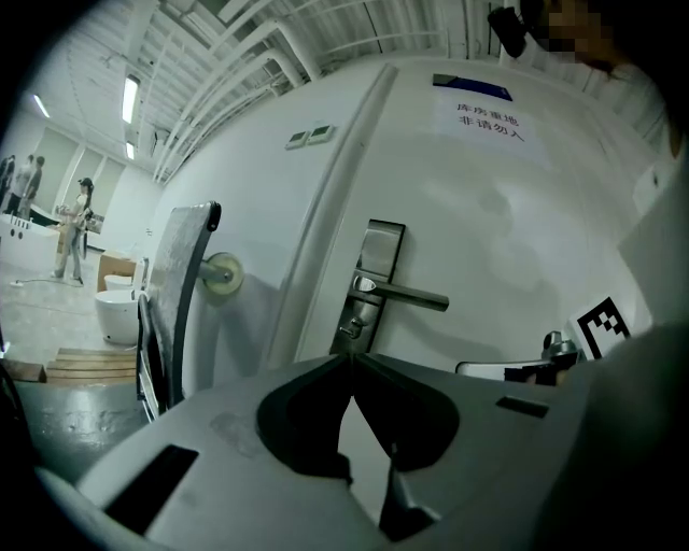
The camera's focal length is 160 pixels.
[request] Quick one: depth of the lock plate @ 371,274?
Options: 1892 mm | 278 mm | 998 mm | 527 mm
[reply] 278 mm
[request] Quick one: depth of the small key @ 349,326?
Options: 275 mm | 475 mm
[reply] 275 mm
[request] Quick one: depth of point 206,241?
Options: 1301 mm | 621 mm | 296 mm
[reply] 296 mm
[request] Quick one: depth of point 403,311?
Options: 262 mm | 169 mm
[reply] 262 mm
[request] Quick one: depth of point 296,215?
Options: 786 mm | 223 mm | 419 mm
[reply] 419 mm
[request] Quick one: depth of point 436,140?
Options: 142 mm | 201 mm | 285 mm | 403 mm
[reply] 285 mm
